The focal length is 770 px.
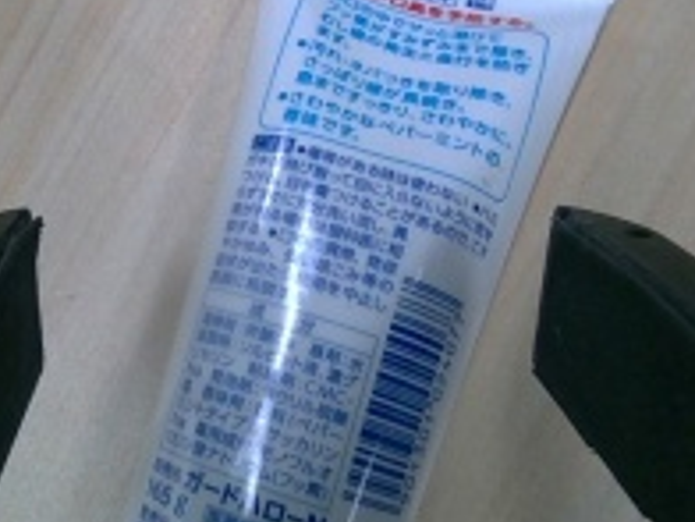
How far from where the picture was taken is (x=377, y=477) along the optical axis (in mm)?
108

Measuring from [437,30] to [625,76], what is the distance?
0.123ft

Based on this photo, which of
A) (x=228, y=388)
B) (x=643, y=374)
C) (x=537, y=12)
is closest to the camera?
(x=643, y=374)

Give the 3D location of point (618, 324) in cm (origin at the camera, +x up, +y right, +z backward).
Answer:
(-0.7, 2.8, -8.8)

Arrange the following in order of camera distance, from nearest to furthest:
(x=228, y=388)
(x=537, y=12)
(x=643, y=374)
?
1. (x=643, y=374)
2. (x=228, y=388)
3. (x=537, y=12)

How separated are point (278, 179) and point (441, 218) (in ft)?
0.080

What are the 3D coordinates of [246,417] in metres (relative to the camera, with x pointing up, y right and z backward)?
(-0.021, -0.014, -0.105)

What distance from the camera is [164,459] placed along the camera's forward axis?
108 mm

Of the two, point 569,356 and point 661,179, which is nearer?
point 569,356

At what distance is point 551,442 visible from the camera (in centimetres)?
14.2

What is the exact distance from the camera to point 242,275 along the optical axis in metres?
0.111

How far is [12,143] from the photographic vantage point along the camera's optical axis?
0.455 ft

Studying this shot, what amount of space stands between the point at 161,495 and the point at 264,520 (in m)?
0.015

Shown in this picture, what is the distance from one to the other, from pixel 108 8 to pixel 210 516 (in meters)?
0.096

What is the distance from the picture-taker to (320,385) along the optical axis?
10.7 centimetres

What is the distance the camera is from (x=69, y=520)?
0.446ft

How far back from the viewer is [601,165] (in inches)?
5.73

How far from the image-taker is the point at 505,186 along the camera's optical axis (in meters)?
0.124

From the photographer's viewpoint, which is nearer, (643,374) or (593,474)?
(643,374)

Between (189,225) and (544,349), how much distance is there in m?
0.065

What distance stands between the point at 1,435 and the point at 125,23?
0.294ft

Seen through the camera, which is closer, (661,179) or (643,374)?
(643,374)

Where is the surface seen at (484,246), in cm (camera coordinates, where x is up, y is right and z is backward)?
(0.2, 2.0, -12.1)
